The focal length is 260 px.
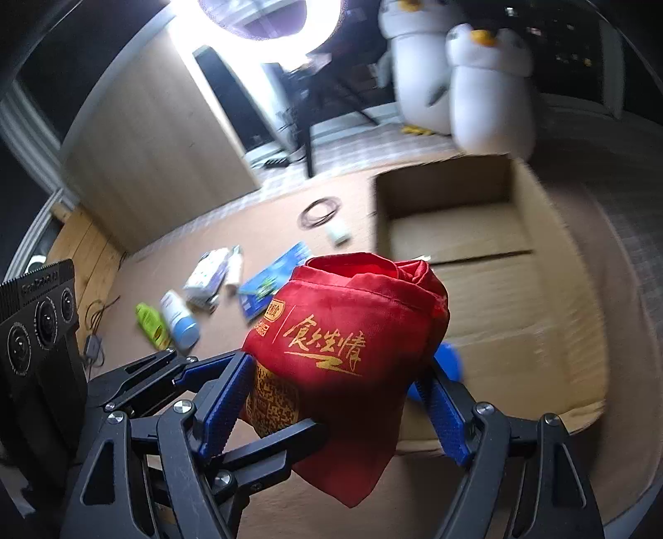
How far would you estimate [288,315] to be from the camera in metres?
0.11

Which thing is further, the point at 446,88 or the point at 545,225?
the point at 446,88

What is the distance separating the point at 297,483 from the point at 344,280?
0.21m

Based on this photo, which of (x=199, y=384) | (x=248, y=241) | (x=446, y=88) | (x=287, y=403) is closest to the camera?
(x=287, y=403)

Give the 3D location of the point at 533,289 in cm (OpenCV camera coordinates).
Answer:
(18.8, 0.1, 18.6)

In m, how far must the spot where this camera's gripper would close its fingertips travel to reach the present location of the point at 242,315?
0.22

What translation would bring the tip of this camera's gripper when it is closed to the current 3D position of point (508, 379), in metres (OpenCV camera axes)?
(0.142, 0.037, 0.034)

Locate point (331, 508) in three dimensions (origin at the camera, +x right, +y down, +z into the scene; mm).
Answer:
(-1, 195, 166)

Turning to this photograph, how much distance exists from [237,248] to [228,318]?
4.32 inches

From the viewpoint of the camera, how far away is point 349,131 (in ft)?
1.49

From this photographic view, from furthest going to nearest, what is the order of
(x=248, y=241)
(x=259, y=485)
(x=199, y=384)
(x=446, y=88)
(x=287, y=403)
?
(x=248, y=241), (x=446, y=88), (x=199, y=384), (x=287, y=403), (x=259, y=485)

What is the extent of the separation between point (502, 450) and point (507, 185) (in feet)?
0.93

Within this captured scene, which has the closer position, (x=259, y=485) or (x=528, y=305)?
(x=259, y=485)

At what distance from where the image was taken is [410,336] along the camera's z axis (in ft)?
0.28

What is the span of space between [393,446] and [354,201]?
30.3 centimetres

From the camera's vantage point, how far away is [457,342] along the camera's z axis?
19.8 cm

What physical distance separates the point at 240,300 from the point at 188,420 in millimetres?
274

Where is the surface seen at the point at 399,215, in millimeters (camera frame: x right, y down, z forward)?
(78, -86, 285)

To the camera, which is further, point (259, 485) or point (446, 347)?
point (446, 347)

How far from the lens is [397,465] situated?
170 millimetres

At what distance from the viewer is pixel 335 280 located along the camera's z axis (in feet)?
0.34

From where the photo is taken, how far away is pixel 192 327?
0.31 metres

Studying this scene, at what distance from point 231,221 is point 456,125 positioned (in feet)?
1.32

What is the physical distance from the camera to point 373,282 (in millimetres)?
92

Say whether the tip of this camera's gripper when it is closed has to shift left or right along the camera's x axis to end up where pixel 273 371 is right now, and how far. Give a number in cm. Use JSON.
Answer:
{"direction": "left", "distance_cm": 2.5}

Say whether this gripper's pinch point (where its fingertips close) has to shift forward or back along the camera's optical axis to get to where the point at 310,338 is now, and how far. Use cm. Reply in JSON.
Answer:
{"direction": "back", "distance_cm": 3.4}

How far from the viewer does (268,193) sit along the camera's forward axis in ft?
1.45
